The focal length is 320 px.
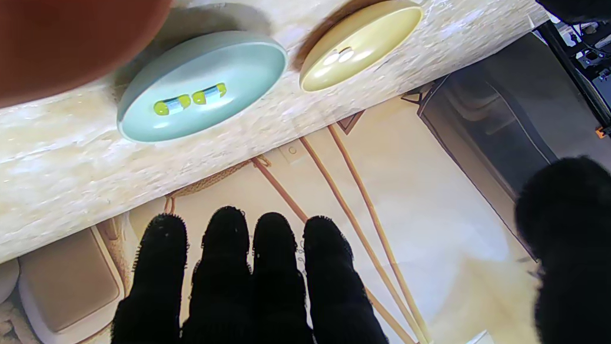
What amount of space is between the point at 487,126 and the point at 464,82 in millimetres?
134

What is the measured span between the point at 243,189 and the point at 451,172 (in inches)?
18.18

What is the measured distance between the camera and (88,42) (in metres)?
0.078

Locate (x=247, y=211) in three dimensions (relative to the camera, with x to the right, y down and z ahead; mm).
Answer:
(-95, 64, 519)

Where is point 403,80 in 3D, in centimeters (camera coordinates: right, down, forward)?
(17.5, -16.4, 58.7)

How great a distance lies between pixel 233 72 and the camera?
19.1cm

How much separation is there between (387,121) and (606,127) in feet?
1.975

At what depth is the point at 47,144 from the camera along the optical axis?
17.8cm

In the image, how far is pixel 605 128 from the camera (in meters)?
0.841

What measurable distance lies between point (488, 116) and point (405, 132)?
0.323m

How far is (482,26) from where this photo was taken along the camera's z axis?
1.590 ft

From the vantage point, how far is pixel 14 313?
1.149 ft

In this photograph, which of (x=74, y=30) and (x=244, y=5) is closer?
(x=74, y=30)

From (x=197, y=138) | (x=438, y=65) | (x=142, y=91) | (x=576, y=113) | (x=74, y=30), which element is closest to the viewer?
(x=74, y=30)

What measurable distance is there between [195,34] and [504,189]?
82.1 cm

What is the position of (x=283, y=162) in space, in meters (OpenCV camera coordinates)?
(-0.041, -0.016, 0.576)

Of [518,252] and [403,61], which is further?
[518,252]

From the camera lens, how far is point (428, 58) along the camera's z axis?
0.498m

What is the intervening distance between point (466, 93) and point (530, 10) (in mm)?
339

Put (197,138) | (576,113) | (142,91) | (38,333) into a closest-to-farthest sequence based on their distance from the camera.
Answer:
(142,91) → (197,138) → (38,333) → (576,113)

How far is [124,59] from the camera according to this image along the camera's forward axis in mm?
83

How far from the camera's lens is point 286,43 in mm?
214

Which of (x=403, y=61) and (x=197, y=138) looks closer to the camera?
(x=197, y=138)
